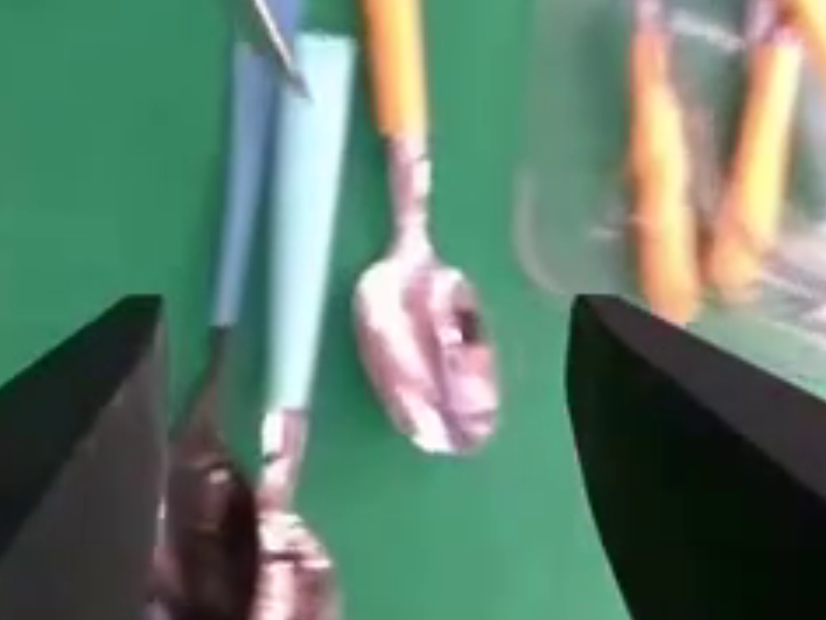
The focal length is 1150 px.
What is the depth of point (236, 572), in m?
0.284
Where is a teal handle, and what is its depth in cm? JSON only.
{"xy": [313, 117], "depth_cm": 33.5}
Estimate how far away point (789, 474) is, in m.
0.072
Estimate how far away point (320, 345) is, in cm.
33.0
